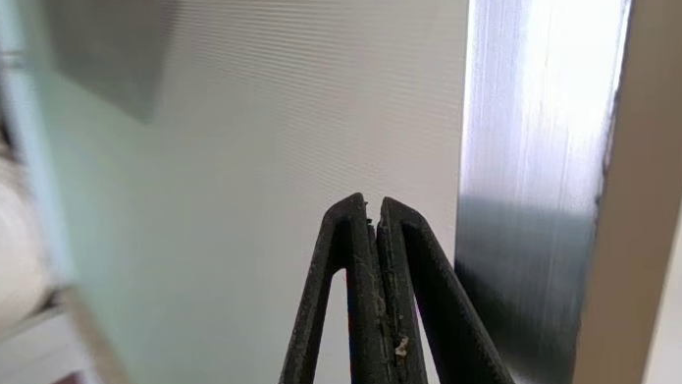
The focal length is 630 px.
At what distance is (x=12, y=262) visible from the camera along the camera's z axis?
0.64m

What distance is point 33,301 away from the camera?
2.175 ft

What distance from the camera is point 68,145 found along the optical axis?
55.5cm

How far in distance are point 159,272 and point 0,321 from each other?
26.0cm

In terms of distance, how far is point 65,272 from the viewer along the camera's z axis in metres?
0.66

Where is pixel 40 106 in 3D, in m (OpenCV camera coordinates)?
(-0.272, -0.077, 0.575)

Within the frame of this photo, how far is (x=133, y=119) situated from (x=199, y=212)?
0.291ft

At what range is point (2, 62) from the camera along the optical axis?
56.8 cm

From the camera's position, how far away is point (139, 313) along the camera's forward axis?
0.55m

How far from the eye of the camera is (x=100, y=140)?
505 millimetres

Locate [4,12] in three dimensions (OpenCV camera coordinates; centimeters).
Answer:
(-28.8, -15.3, 54.7)

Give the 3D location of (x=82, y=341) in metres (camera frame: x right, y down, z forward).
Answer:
(-0.270, 0.156, 0.650)

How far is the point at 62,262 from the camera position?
2.153 feet

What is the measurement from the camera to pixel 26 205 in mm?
636
